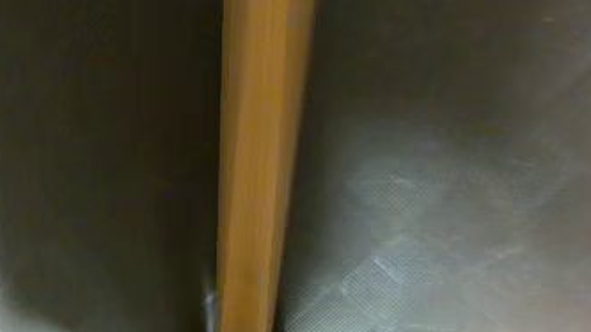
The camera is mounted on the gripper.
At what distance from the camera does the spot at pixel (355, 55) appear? 78 mm.
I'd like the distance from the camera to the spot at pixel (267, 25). 72 mm.
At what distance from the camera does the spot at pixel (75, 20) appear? 71 mm.
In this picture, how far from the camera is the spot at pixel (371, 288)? 92 mm.
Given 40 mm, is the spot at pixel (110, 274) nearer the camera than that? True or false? False.
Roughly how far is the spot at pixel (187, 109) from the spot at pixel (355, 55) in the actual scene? 23 mm.
